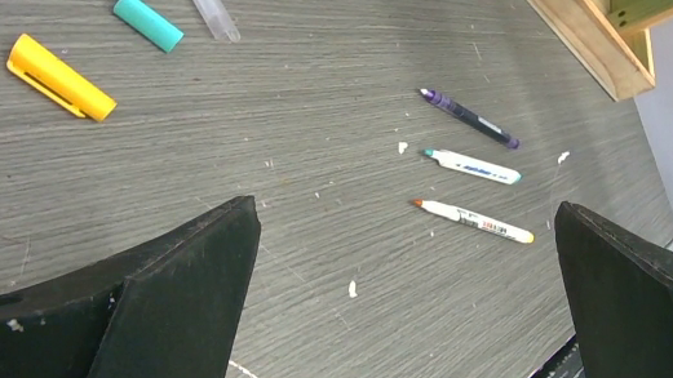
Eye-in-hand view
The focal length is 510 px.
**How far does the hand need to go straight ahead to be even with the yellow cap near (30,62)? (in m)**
About 0.070 m

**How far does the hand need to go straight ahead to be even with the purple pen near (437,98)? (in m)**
About 0.193 m

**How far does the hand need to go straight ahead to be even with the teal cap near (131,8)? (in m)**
About 0.117 m

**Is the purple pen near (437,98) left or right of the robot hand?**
Right

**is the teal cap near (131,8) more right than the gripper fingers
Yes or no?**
No

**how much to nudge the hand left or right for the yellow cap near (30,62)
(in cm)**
Left: 14.9 cm

